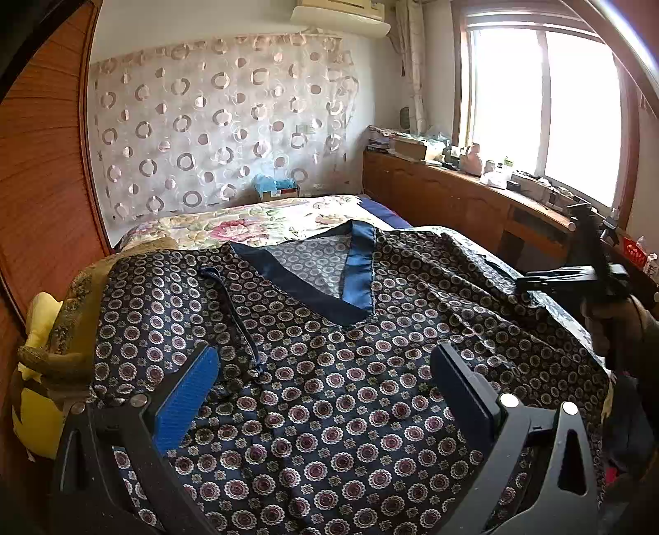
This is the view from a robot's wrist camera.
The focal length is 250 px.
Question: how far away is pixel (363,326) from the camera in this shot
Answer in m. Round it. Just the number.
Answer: 0.26

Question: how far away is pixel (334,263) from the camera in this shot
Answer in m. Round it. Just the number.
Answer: 0.37

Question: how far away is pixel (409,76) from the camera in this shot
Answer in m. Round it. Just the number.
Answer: 1.60

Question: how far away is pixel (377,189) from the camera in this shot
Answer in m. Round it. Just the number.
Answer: 2.12

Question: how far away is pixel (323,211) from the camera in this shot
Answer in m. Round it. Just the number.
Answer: 1.33

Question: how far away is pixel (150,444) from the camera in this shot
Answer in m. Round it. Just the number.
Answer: 0.04

